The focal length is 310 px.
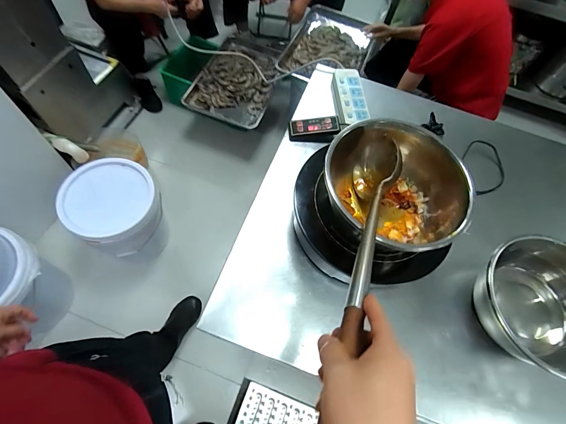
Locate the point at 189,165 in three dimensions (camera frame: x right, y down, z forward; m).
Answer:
(-0.540, -0.271, 1.797)

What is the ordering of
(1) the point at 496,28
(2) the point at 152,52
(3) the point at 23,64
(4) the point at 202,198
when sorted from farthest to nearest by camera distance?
1. (2) the point at 152,52
2. (4) the point at 202,198
3. (3) the point at 23,64
4. (1) the point at 496,28

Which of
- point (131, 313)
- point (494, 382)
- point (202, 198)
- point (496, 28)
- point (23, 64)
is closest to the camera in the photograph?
point (494, 382)

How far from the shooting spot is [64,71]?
4.152 feet

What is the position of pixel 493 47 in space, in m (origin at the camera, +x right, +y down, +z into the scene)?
(0.708, -0.554, 1.046)

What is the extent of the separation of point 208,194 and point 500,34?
4.657 ft

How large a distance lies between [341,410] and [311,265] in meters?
0.453

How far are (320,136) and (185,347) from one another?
3.441ft

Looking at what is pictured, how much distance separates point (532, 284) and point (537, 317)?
65mm

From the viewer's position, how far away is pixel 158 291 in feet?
4.607

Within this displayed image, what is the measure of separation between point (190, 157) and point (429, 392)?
5.327 ft

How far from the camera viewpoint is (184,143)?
6.038 ft

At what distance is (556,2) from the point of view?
1386mm

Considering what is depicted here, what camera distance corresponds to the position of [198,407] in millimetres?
1231

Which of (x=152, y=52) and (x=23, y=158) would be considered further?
(x=152, y=52)

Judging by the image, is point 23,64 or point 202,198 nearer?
point 23,64

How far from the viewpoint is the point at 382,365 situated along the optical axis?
22.5cm

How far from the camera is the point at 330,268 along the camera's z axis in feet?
2.115

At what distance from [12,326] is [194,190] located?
1233 millimetres

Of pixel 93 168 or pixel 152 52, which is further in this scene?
pixel 152 52

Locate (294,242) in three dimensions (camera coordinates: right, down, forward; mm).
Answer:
(25, 66, 676)

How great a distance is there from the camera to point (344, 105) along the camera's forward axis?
84.5 centimetres

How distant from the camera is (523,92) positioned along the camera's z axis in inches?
72.60
